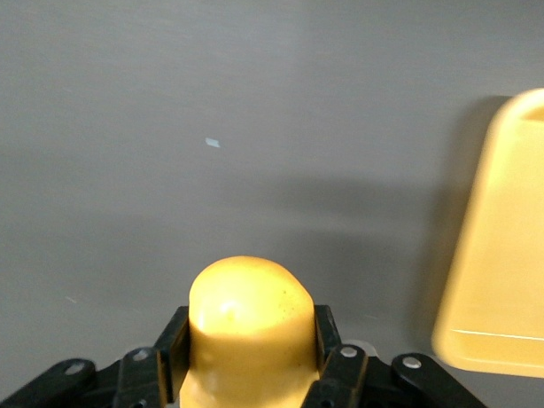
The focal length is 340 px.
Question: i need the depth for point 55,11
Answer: About 278 mm.

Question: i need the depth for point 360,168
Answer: About 306 mm.

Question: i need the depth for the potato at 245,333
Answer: About 136 mm.

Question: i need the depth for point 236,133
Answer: About 300 mm.

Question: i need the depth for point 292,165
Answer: About 306 mm.

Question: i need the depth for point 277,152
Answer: About 304 mm.

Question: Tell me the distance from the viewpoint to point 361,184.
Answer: About 310 mm.

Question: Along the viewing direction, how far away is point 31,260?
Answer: About 337 mm.

